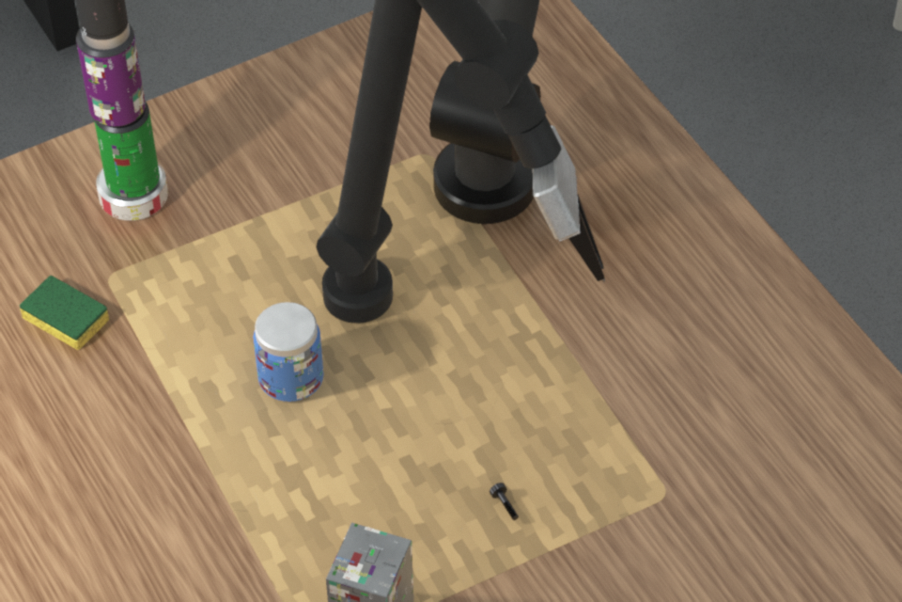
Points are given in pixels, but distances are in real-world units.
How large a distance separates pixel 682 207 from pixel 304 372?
1.769 ft

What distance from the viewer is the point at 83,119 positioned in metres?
3.727

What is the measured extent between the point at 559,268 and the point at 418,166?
0.781ft

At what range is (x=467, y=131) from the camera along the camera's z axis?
2.625 m

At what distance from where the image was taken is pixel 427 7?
220.4cm

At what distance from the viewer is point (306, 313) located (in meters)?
2.513

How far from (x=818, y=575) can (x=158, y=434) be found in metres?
0.753

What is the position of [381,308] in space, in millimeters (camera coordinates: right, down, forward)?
(-81, 9, 2622)

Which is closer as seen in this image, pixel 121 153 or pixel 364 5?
pixel 121 153

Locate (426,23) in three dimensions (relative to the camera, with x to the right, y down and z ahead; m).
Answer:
(-0.033, -0.367, 2.948)

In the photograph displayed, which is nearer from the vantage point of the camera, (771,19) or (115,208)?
(115,208)

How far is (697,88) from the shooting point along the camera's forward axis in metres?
3.764

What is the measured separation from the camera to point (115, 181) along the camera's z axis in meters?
2.686

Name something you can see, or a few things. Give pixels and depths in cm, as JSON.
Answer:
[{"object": "bolt", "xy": [500, 494], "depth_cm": 246.0}, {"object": "can", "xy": [129, 156], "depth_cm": 264.8}]

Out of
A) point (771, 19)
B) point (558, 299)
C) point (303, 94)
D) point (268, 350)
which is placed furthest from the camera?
point (771, 19)

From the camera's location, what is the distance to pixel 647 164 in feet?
9.144

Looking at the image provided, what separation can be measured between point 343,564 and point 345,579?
18 mm

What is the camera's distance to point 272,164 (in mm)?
2791
